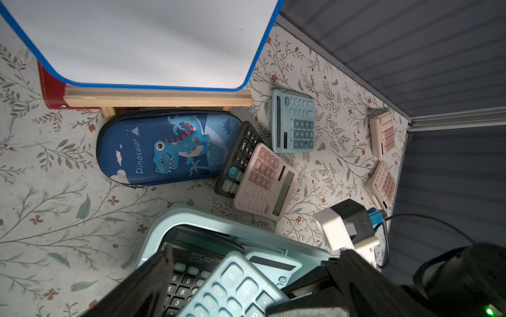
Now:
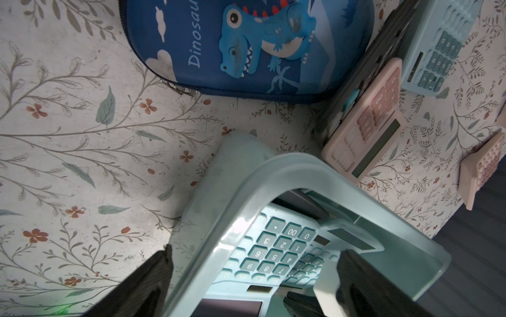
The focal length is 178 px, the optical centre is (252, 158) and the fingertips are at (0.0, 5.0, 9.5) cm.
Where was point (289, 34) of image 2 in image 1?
[193, 146]
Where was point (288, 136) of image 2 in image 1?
[218, 198]
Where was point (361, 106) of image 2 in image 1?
[247, 172]
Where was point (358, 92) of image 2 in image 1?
[236, 166]
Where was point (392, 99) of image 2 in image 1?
[273, 162]
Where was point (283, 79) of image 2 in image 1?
[197, 167]
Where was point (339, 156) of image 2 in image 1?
[247, 204]
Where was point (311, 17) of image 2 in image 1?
[205, 134]
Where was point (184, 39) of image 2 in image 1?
[132, 161]
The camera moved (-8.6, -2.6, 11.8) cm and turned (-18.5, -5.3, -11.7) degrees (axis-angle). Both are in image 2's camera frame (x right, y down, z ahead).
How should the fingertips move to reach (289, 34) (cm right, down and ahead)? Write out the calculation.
Match in image 1: (193, 146)
Lens distortion: small
With the camera's turn undone = (193, 146) rotated by (18.5, 5.3, 11.7) degrees = (216, 75)
Shift in x = 216 - 289 = -73 px
Pixels from centre = 216 - 252 = -36 px
Depth = (focal length * move right - pixels from centre * move ahead) / shift = (178 * (-8.6) - (-36) * 11.8) / (-73) = (-1530.8 - (-424.8)) / (-73) = -1106 / (-73) = 15.2 cm
Right of the camera ≈ 3.1 cm
Down from the camera ≈ -9.9 cm
From the fingertips = (right, down, depth) - fingertips = (3.1, -9.9, 15.2) - (0.0, 5.0, 9.5) = (3.1, -14.9, 5.7) cm
Between the fingers? no
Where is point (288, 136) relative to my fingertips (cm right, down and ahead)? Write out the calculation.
Match in image 1: (218, 198)
Lens distortion: small
With the camera's turn undone = (218, 198) rotated by (18.5, 5.3, 11.7) degrees = (234, 134)
Shift in x = 234 - 288 = -54 px
Pixels from centre = 234 - 252 = -18 px
Depth = (focal length * move right - pixels from centre * move ahead) / shift = (178 * (-8.6) - (-18) * 11.8) / (-54) = (-1530.8 - (-212.4)) / (-54) = -1318.4 / (-54) = 24.4 cm
Right of the camera ≈ 5.0 cm
Down from the camera ≈ -2.8 cm
From the fingertips = (right, down, depth) - fingertips = (5.0, -2.8, 24.4) - (0.0, 5.0, 9.5) = (5.0, -7.8, 14.9) cm
Between the fingers? no
